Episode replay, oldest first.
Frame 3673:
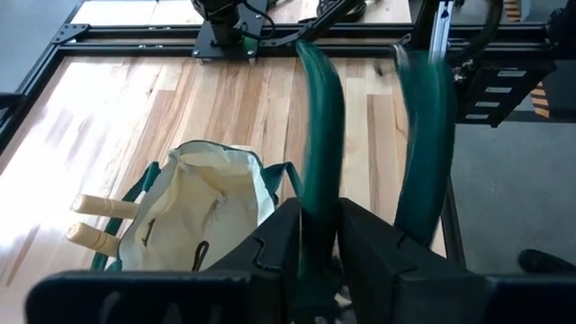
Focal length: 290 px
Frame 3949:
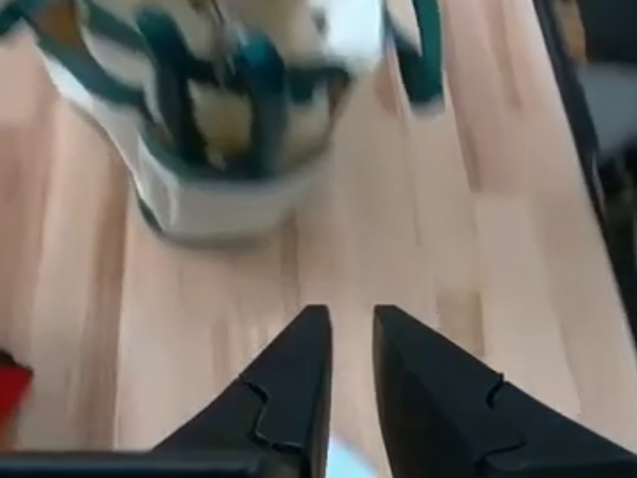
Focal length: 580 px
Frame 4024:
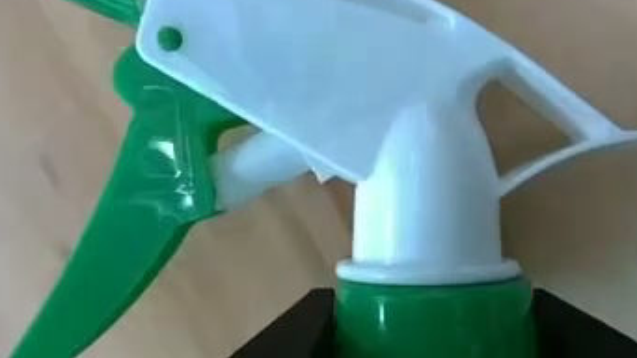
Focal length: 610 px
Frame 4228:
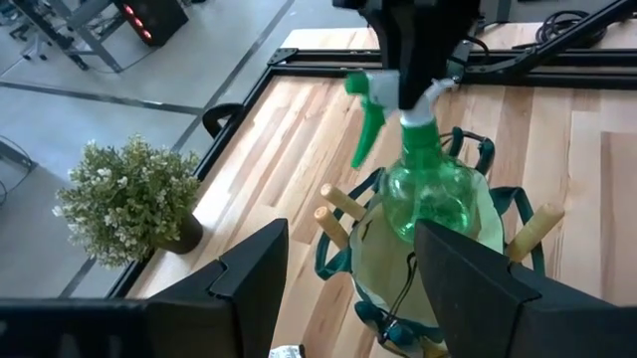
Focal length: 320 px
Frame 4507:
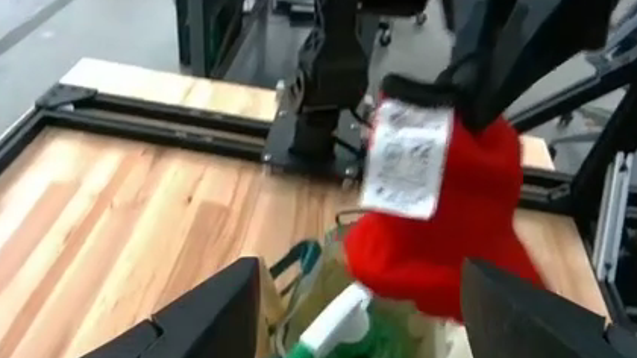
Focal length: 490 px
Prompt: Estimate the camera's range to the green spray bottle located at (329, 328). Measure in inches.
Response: About 11.9 inches

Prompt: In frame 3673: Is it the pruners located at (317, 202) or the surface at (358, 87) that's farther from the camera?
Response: The surface at (358, 87)

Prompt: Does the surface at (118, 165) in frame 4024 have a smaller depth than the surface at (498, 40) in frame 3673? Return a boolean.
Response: True

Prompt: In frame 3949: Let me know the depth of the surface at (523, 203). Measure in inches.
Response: About 16.2 inches

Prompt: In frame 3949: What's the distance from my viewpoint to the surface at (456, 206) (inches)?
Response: About 15.5 inches

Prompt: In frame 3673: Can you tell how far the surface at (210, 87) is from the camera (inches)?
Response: About 21.7 inches

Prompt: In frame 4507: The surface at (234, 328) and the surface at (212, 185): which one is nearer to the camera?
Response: The surface at (234, 328)

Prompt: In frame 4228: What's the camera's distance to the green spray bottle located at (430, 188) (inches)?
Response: About 11.3 inches

